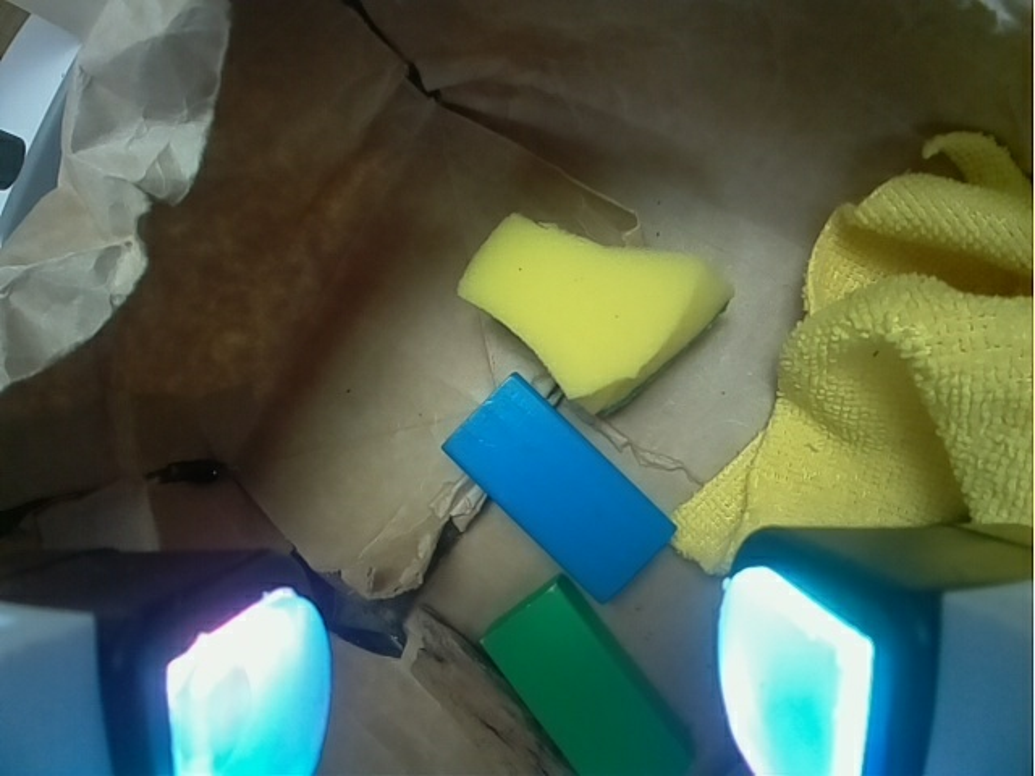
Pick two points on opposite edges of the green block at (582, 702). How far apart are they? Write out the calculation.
True span ~ 3.2 cm
Opposite edges: (544, 732), (634, 663)
Span in the image = sqrt((634 - 544)**2 + (732 - 663)**2) = 113 px
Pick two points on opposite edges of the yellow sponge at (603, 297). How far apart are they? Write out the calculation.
True span ~ 5.4 cm
Opposite edges: (514, 213), (670, 360)
Span in the image = sqrt((670 - 514)**2 + (360 - 213)**2) = 214 px
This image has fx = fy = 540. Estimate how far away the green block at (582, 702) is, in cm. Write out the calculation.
Distance = focal length * true span / span in the image = 540 * 3.2 / 113 = 15.3 cm
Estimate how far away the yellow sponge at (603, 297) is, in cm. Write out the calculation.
Distance = focal length * true span / span in the image = 540 * 5.4 / 214 = 13.6 cm
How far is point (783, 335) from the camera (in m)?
0.144
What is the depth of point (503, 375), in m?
0.166
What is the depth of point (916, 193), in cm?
10.6
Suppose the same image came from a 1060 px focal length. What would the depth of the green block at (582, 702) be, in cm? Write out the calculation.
Distance = focal length * true span / span in the image = 1060 * 3.2 / 113 = 30.0 cm
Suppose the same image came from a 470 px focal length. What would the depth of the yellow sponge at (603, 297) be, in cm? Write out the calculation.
Distance = focal length * true span / span in the image = 470 * 5.4 / 214 = 11.9 cm
